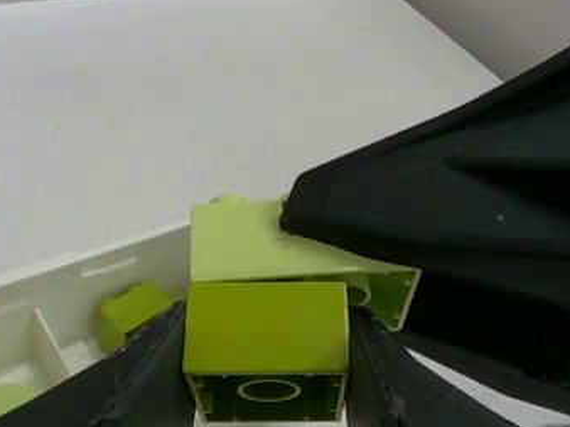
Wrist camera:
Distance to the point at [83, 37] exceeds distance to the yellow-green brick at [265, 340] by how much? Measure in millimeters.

About 420 mm further away.

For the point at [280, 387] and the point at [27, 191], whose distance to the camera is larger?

The point at [27, 191] is further.

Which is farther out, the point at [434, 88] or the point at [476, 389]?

The point at [434, 88], it's more distant.

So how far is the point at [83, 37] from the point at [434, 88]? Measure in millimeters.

Approximately 316 mm.

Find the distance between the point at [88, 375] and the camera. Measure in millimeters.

99 mm or so.

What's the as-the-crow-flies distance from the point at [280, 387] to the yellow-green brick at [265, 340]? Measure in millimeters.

Straight line: 16 mm.

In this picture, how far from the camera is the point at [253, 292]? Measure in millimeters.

Maybe 131 mm.

